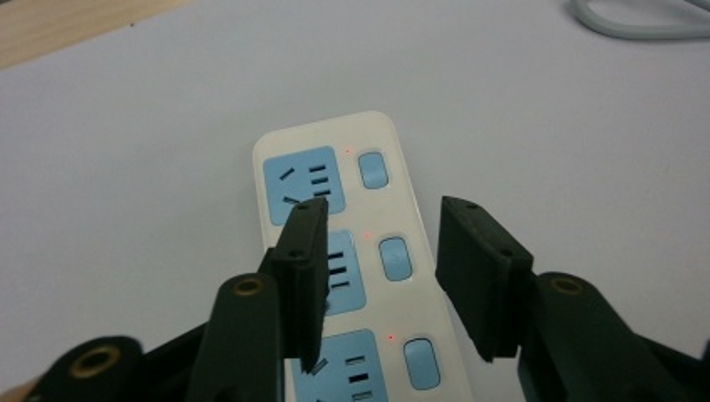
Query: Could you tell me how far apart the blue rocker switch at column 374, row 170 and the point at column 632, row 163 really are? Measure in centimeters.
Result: Best guess: 14 cm.
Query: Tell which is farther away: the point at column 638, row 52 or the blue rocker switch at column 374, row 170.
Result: The point at column 638, row 52 is more distant.
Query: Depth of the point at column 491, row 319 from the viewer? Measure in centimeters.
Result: 8 cm from the camera.
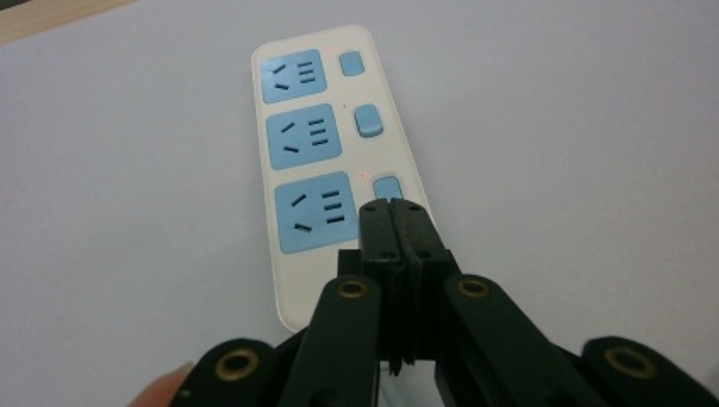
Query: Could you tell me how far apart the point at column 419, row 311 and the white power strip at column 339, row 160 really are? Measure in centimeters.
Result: Best guess: 11 cm.
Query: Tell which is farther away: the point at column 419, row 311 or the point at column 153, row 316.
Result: The point at column 153, row 316 is more distant.
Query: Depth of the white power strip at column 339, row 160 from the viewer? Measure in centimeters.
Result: 17 cm from the camera.
